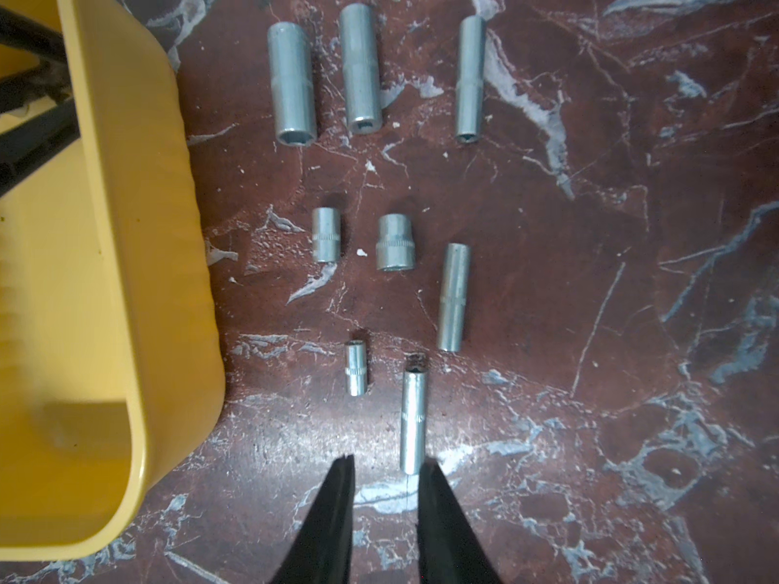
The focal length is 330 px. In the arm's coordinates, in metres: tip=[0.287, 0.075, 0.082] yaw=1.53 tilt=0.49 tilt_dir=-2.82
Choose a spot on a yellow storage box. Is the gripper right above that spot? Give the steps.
Yellow storage box: pixel (74, 375)
Where the gripper would land: (409, 400)
Gap right in the image ~ -0.211 m
Gap up in the image ~ -0.004 m
Image right, in the arm's axes = (cos(yaw), sin(yaw)) = (cos(1.53), sin(1.53)) = (0.041, 0.999)
Image up, in the arm's axes = (-sin(yaw), cos(yaw)) = (-0.999, 0.041)
Move = gap right * image right + gap up * image up = -0.211 * (0.041, 0.999) + (-0.004) * (-0.999, 0.041) = (-0.005, -0.211) m
Target = tip + move = (0.287, 0.075) + (-0.005, -0.211) = (0.282, -0.136) m
Distance to move = sqrt((-0.005)**2 + (-0.211)**2) = 0.211 m
Lined up (within 0.02 m)? 0.211 >= 0.02, so no
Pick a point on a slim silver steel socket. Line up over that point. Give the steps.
Slim silver steel socket: pixel (327, 220)
Where the gripper would land: (409, 400)
Gap right in the image ~ -0.040 m
Gap up in the image ~ 0.080 m
Image right, in the arm's axes = (cos(yaw), sin(yaw)) = (cos(1.53), sin(1.53)) = (0.041, 0.999)
Image up, in the arm's axes = (-sin(yaw), cos(yaw)) = (-0.999, 0.041)
Move = gap right * image right + gap up * image up = -0.040 * (0.041, 0.999) + 0.080 * (-0.999, 0.041) = (-0.082, -0.037) m
Target = tip + move = (0.287, 0.075) + (-0.082, -0.037) = (0.205, 0.038) m
Distance to move = sqrt((-0.082)**2 + (-0.037)**2) = 0.090 m
Lined up before the move (within 0.02 m)? 0.090 >= 0.02, so no
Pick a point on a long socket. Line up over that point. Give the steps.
Long socket: pixel (454, 295)
Where the gripper would land: (409, 400)
Gap right in the image ~ 0.020 m
Gap up in the image ~ 0.048 m
Image right, in the arm's axes = (cos(yaw), sin(yaw)) = (cos(1.53), sin(1.53)) = (0.041, 0.999)
Image up, in the arm's axes = (-sin(yaw), cos(yaw)) = (-0.999, 0.041)
Move = gap right * image right + gap up * image up = 0.020 * (0.041, 0.999) + 0.048 * (-0.999, 0.041) = (-0.047, 0.022) m
Target = tip + move = (0.287, 0.075) + (-0.047, 0.022) = (0.240, 0.097) m
Distance to move = sqrt((-0.047)**2 + 0.022**2) = 0.052 m
Lined up before the move (within 0.02 m)? 0.052 >= 0.02, so no
